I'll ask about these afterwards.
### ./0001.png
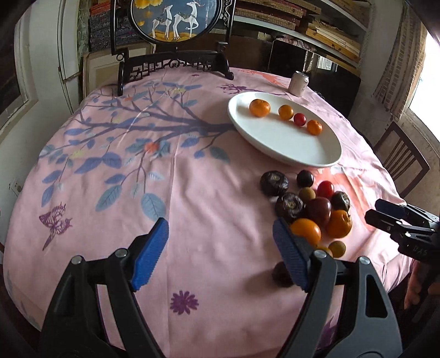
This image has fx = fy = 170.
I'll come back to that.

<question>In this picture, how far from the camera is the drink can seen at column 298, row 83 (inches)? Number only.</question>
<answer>19.5</answer>
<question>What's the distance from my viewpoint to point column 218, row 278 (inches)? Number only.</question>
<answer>5.7</answer>
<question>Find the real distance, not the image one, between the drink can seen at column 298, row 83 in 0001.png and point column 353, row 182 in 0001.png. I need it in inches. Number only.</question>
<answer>16.2</answer>
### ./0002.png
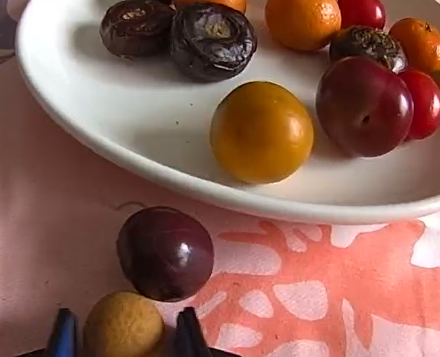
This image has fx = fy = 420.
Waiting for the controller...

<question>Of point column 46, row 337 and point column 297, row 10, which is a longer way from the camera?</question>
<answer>point column 297, row 10</answer>
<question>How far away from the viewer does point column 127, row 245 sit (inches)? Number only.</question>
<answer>4.6</answer>
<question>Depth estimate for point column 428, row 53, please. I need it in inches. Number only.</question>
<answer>7.7</answer>
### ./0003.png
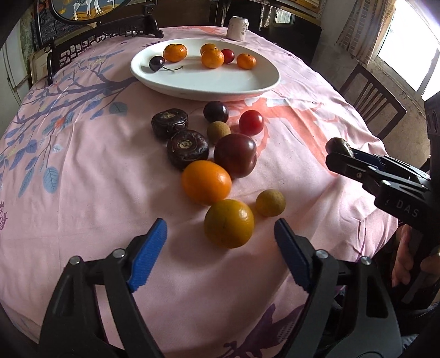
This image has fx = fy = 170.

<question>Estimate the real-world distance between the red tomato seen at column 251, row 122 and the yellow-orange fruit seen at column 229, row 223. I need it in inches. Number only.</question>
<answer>4.6</answer>
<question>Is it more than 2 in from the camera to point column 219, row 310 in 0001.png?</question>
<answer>Yes</answer>
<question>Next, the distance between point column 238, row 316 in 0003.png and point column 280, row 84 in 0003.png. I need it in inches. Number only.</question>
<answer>13.7</answer>
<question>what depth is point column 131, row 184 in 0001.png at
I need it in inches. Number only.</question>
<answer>7.9</answer>
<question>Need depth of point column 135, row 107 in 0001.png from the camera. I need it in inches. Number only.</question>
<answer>13.1</answer>
